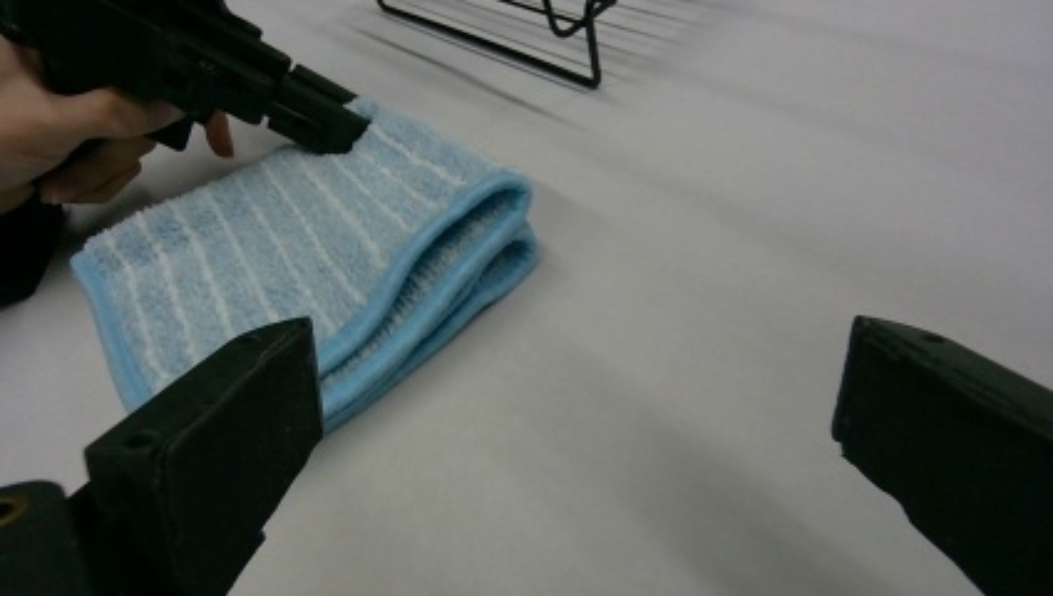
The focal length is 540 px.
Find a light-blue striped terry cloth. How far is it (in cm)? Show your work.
Position in the image: (373, 242)
Endpoints: (115, 383), (515, 174)
Size in the image = √((515 − 115)² + (383 − 174)²) = 451 px
Physical size ≈ 14.8 cm
Depth = focal length × physical size ÷ size in the image = 540 × 14.8 ÷ 451 = 17.7 cm
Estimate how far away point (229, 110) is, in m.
0.217
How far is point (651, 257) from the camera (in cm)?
19.0
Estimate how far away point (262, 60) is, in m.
0.238
